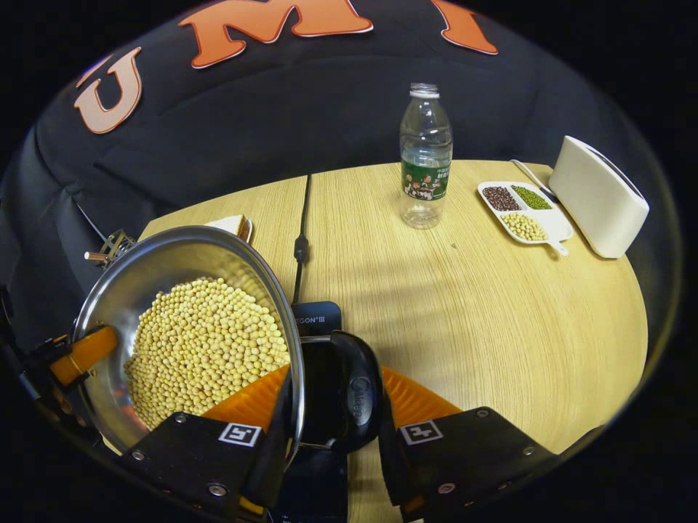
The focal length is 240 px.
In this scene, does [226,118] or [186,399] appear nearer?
[186,399]

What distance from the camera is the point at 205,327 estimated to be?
0.182 metres

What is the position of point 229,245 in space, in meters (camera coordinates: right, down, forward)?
(-0.093, -0.015, 0.164)

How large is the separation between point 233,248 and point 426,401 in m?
0.171

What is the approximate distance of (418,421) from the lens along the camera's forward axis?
2.75 inches

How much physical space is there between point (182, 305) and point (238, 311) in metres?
0.073

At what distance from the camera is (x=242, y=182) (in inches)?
20.16

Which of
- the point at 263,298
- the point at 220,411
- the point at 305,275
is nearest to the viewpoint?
the point at 220,411

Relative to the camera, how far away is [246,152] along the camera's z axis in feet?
1.466

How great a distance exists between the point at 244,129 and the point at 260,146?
0.062m

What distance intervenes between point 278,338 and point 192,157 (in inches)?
21.35

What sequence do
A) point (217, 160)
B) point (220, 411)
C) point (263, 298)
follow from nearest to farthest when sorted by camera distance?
point (220, 411)
point (263, 298)
point (217, 160)

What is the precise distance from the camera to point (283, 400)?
0.087 metres

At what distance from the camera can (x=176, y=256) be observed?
18.9 cm

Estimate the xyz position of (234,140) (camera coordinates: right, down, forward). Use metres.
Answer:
(-0.250, -0.315, 0.411)

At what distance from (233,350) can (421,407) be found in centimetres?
15.7

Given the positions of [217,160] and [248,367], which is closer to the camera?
[248,367]

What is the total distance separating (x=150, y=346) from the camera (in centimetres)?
16.7

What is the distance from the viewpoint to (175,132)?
0.340 m

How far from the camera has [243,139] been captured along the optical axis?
414 millimetres

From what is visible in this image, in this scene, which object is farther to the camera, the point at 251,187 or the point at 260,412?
the point at 251,187

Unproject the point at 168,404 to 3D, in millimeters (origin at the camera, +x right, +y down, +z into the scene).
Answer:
(-167, 156, 127)

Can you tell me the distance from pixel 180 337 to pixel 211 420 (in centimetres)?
16.5
